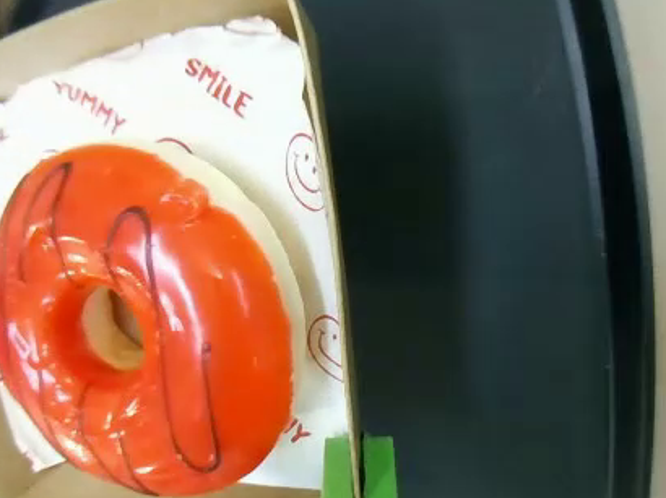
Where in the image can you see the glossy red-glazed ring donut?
(138,343)

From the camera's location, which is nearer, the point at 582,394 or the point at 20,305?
the point at 20,305

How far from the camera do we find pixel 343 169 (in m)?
0.218

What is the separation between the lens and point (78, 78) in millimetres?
157

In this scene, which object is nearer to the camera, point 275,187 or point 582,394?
point 275,187

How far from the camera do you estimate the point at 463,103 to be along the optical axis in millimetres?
202

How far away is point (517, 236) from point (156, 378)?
0.433 feet

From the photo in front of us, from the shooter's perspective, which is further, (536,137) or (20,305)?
(536,137)

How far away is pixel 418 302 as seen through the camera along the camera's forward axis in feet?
0.702

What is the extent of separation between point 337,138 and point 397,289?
6.1 centimetres

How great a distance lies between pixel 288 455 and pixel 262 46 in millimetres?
113

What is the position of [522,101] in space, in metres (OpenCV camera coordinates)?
(0.066, -0.053, 0.195)

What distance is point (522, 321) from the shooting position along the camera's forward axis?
0.663ft

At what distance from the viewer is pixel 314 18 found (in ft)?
0.707

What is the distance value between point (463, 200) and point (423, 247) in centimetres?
2.3

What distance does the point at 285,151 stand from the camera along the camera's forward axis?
14.1 centimetres

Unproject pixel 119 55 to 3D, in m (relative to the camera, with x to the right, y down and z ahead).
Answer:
(-0.059, -0.055, 0.152)

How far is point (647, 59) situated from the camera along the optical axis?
0.582 feet
